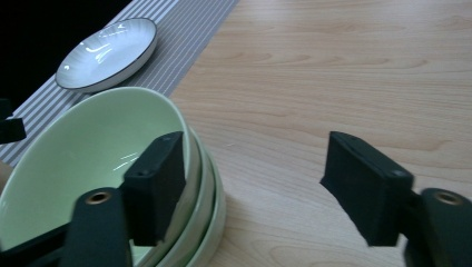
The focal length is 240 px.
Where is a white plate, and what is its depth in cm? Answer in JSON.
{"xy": [111, 53], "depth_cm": 43.3}
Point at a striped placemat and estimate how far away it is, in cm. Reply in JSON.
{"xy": [189, 19], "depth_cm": 44.0}
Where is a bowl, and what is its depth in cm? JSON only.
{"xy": [77, 158], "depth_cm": 18.1}
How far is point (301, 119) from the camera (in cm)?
24.7
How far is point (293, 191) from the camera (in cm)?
20.6
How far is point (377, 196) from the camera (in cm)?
7.1
